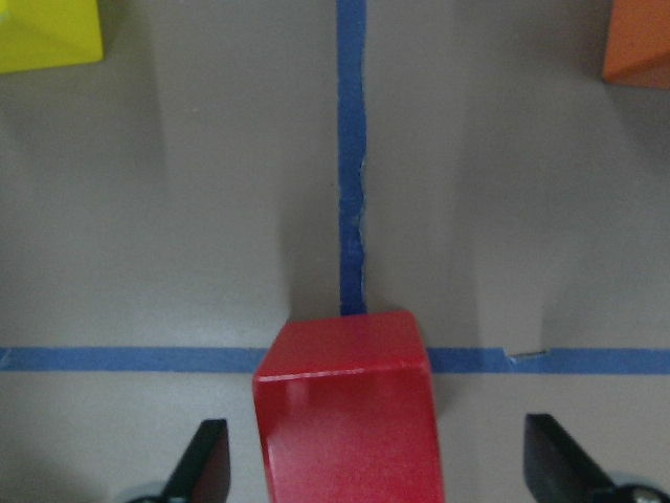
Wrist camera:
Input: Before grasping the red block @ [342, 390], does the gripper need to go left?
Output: yes
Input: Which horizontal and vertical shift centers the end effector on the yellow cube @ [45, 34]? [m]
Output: left by 0.094 m, then up by 0.122 m
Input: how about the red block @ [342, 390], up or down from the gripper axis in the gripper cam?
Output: up
